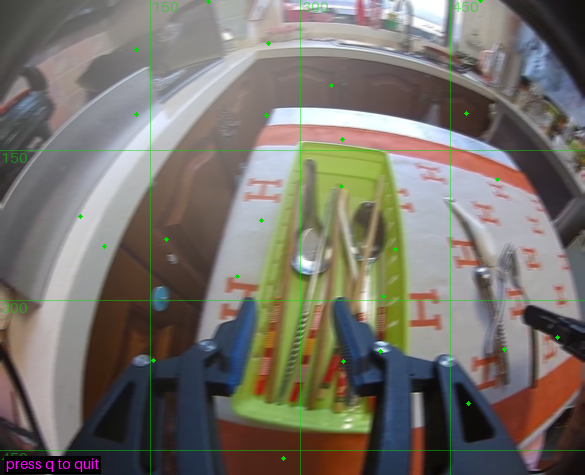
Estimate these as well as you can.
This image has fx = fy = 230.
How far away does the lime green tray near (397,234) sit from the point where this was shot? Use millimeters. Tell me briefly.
The camera sees the lime green tray near (397,234) at a depth of 195 millimeters.
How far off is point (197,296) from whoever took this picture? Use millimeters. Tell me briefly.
Seen from the camera, point (197,296) lies at a depth of 405 millimeters.
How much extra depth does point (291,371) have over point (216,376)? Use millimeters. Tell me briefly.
Relative to the camera, point (291,371) is deeper than point (216,376) by 102 millimeters.
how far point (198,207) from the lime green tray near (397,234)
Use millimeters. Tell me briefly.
As the crow flies, point (198,207) to the lime green tray near (397,234) is 360 millimeters.
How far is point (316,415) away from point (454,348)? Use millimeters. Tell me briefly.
Point (454,348) lies at a distance from point (316,415) of about 151 millimeters.
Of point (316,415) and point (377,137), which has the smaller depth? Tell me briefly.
The nearer to the camera, of point (316,415) and point (377,137), is point (316,415).
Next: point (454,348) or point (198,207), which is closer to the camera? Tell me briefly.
Of point (454,348) and point (198,207), the lower depth value goes to point (454,348).
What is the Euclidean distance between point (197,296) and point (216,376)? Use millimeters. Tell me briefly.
Going straight from point (197,296) to point (216,376) covers 376 millimeters.
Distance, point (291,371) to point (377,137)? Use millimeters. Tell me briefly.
The straight-line distance between point (291,371) and point (377,137) is 393 millimeters.
